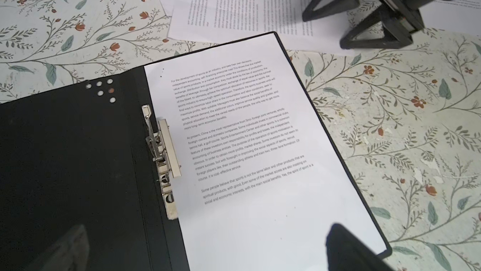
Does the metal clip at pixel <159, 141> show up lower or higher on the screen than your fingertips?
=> higher
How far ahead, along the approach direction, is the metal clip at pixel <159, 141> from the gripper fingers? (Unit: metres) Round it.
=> 0.19
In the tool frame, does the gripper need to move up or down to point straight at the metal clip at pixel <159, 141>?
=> down
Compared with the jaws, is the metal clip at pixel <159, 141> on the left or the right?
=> left
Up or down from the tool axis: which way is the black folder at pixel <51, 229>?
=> down
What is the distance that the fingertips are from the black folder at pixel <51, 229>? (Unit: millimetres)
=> 259
